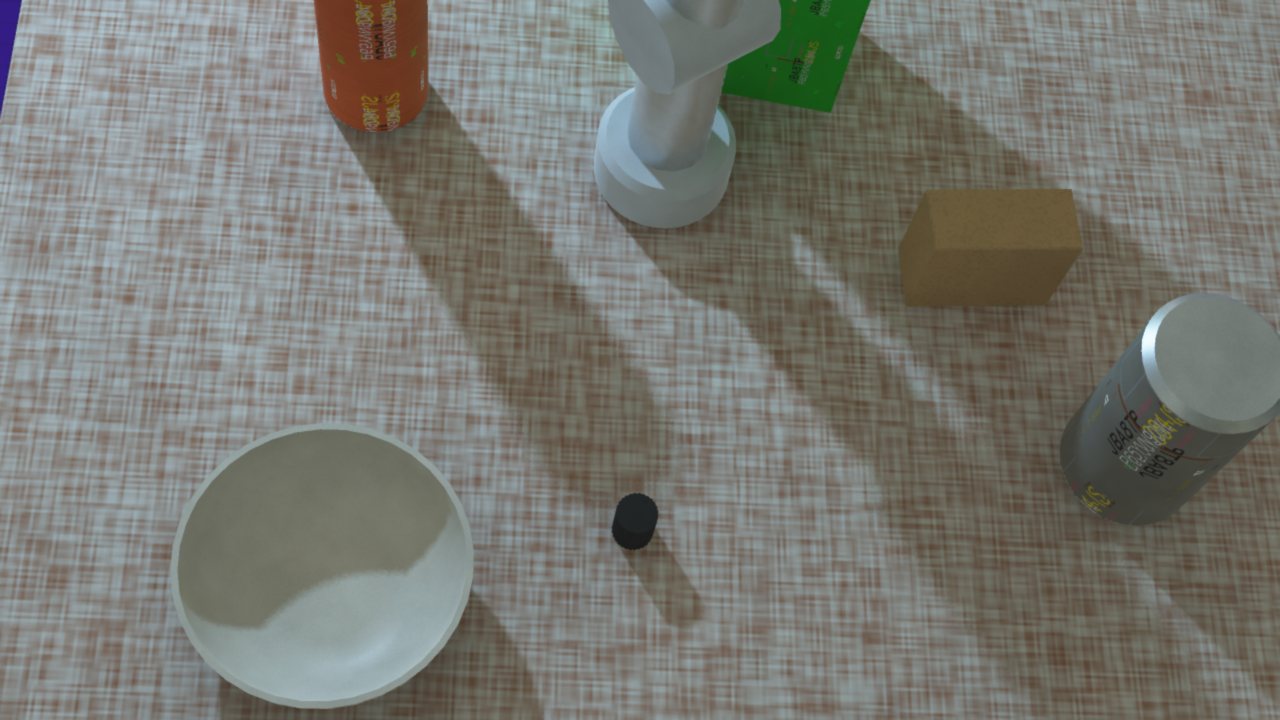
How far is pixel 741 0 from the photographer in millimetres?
767

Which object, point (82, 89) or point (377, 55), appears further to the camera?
point (82, 89)

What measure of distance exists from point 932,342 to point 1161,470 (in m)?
0.14

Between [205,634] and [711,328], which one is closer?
[205,634]

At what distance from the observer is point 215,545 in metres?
0.80

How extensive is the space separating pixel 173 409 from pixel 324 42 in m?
0.19

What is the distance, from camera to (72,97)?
35.68 inches

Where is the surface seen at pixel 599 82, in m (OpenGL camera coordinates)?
(-0.021, 0.144, -0.941)

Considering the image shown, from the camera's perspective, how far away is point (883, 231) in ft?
3.02

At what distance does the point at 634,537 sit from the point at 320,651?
0.15m

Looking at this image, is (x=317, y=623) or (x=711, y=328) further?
(x=711, y=328)

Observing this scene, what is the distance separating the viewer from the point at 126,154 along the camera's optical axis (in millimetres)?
896

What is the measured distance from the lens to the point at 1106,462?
824mm

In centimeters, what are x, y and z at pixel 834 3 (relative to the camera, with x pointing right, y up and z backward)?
(9.3, 17.0, -86.5)

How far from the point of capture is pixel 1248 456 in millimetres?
886

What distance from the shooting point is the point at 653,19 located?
2.521ft

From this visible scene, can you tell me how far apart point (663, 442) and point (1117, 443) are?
208 mm
